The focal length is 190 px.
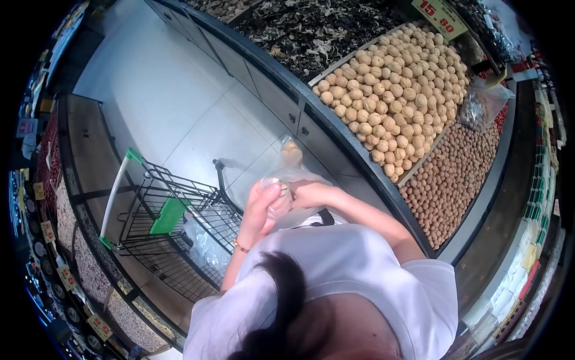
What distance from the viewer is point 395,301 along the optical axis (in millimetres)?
159

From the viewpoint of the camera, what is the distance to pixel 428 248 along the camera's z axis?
0.524 meters

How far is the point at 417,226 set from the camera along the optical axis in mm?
516

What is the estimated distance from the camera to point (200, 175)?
1330 millimetres

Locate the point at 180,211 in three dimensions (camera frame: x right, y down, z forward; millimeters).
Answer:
(-545, 122, 791)

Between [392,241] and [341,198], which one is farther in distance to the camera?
[341,198]

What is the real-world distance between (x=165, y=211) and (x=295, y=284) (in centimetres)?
76.6

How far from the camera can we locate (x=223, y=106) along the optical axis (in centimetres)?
126.5

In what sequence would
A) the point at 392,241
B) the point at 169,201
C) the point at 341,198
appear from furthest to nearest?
the point at 169,201 → the point at 341,198 → the point at 392,241

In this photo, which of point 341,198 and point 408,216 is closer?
point 341,198

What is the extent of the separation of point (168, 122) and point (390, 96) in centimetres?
153.0

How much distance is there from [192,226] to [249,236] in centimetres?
73.7

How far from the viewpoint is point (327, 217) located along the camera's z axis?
0.420 metres

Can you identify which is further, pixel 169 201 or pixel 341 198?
pixel 169 201

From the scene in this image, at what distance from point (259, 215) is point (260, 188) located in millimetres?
40

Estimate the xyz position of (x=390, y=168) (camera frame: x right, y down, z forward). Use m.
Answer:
(0.293, -0.052, 0.481)

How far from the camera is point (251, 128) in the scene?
4.255 ft

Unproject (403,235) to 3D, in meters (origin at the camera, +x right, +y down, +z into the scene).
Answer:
(0.242, 0.104, 0.331)

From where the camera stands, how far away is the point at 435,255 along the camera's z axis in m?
0.523

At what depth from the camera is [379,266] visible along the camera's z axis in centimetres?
20.3

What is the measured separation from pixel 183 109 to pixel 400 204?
156.3cm

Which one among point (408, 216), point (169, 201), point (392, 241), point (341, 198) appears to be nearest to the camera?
point (392, 241)

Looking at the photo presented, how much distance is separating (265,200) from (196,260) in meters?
0.837
